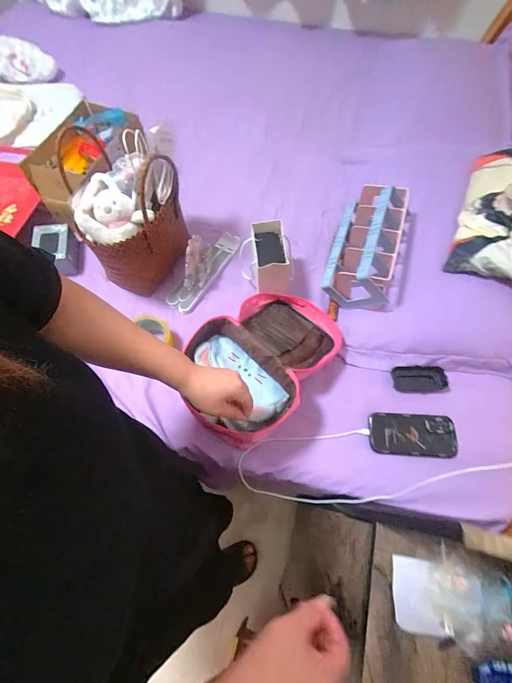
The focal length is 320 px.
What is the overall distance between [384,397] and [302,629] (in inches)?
18.67

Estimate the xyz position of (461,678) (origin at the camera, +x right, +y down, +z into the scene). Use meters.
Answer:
(0.229, 0.376, 0.358)

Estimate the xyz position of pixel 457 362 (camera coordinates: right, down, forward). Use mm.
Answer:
(433, 44, 690)

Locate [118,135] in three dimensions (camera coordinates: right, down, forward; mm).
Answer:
(-373, -559, 872)

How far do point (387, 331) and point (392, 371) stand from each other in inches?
3.58

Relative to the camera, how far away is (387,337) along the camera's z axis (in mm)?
724

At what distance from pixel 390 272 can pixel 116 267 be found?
589 millimetres

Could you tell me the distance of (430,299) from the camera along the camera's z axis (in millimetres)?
719

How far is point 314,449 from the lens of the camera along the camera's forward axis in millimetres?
660

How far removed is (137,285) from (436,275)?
69.6 centimetres

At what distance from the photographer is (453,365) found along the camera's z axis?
0.699 m

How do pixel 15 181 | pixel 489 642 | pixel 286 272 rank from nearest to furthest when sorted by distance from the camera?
pixel 489 642 → pixel 286 272 → pixel 15 181

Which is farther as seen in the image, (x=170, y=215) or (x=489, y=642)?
(x=170, y=215)

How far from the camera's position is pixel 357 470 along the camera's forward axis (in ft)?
2.123

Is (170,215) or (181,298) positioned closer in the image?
(170,215)

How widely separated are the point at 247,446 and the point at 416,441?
0.343 metres

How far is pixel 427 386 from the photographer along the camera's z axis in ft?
2.271

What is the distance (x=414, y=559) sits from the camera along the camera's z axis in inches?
15.57

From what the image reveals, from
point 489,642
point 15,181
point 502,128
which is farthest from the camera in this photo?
point 502,128

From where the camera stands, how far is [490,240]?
0.676 meters

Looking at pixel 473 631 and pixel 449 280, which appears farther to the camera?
pixel 449 280

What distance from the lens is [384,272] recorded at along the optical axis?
0.685 metres

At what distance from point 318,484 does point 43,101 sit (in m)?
1.452
